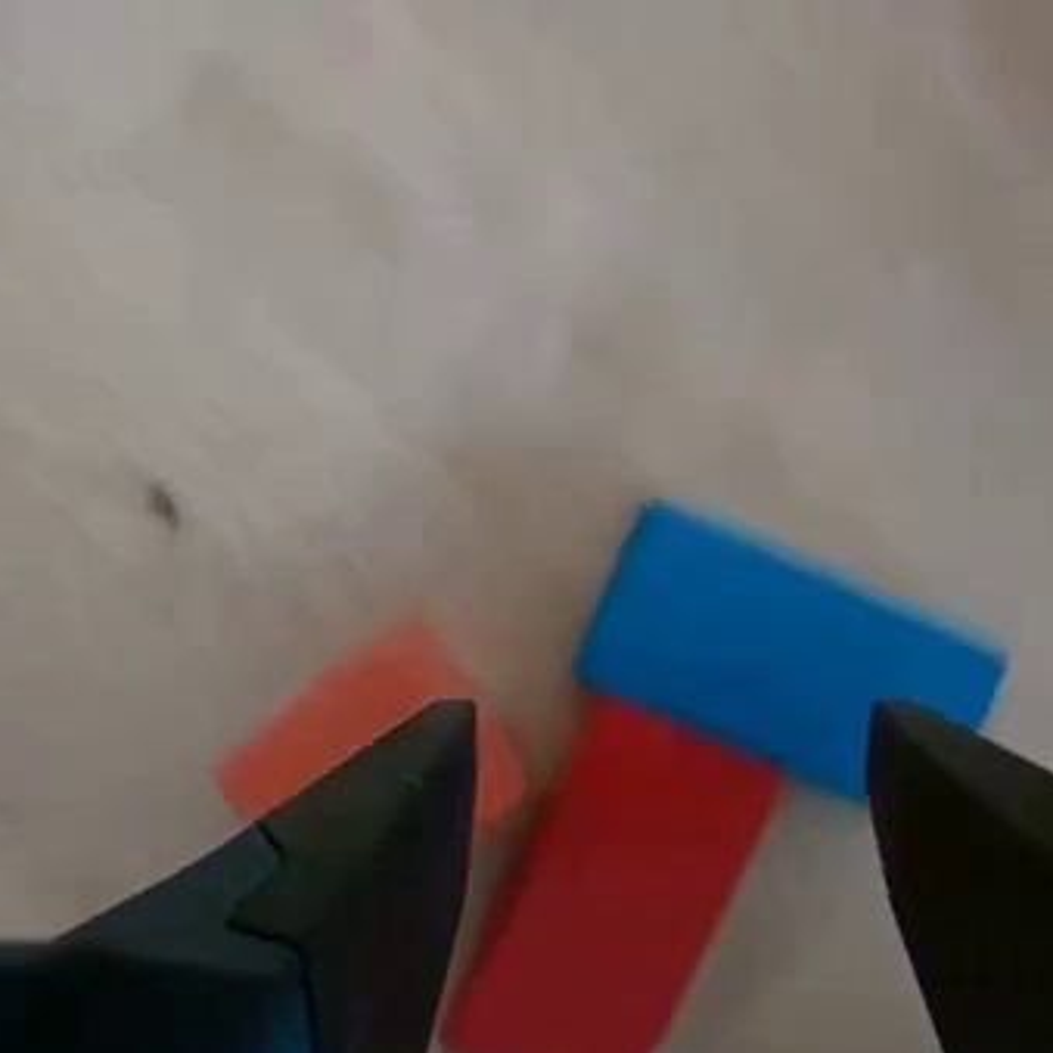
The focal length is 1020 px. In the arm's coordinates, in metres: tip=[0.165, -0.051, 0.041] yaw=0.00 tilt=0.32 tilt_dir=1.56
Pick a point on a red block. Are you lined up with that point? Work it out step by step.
Red block: pixel (619, 886)
Spot straight below the gripper: (648, 680)
Gap right in the image ≈ -0.004 m
Gap up in the image ≈ -0.030 m
Image right, in the arm's axes = (cos(yaw), sin(yaw)) = (cos(0.00), sin(0.00)) = (1.000, 0.000)
Image up, in the arm's axes = (-sin(yaw), cos(yaw)) = (0.000, 1.000)
Move = gap right × image right + gap up × image up = -0.004 × (1.000, 0.000) + (-0.030) × (0.000, 1.000) = (-0.004, -0.030) m
Goal = tip + move = (0.165, -0.051) + (-0.004, -0.030) = (0.161, -0.081) m
Distance to move = √((-0.004)² + (-0.030)²) = 0.030 m
Lined up (within 0.02 m)? 0.030 ≥ 0.02, so no
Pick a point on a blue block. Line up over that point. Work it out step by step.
Blue block: pixel (787, 650)
Spot straight below the gripper: (648, 680)
Gap right in the image ≈ 0.021 m
Gap up in the image ≈ 0.005 m
Image right, in the arm's axes = (cos(yaw), sin(yaw)) = (cos(0.00), sin(0.00)) = (1.000, 0.000)
Image up, in the arm's axes = (-sin(yaw), cos(yaw)) = (0.000, 1.000)
Move = gap right × image right + gap up × image up = 0.021 × (1.000, 0.000) + 0.005 × (0.000, 1.000) = (0.021, 0.005) m
Goal = tip + move = (0.165, -0.051) + (0.021, 0.005) = (0.186, -0.046) m
Distance to move = √(0.021² + 0.005²) = 0.022 m
Lined up before the move (within 0.02 m)? 0.022 ≥ 0.02, so no
